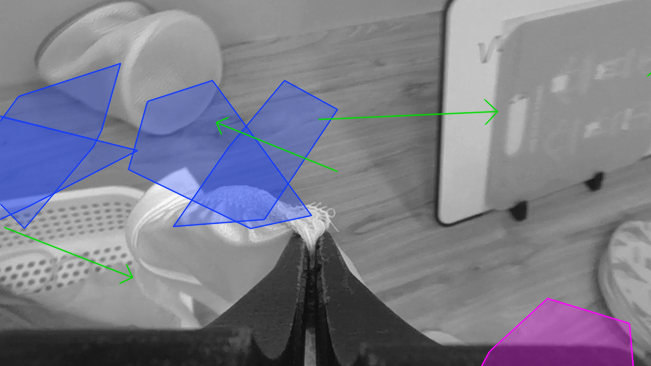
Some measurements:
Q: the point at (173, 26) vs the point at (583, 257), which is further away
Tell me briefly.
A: The point at (583, 257), by depth.
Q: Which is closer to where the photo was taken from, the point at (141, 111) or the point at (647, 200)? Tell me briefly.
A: The point at (141, 111) is closest.
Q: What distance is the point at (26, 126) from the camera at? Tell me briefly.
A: Looks like 63.7 centimetres.
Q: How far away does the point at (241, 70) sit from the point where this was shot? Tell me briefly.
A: 73.5 centimetres, roughly.
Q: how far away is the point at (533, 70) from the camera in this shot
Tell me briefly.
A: It's roughly 57.4 centimetres from the lens.
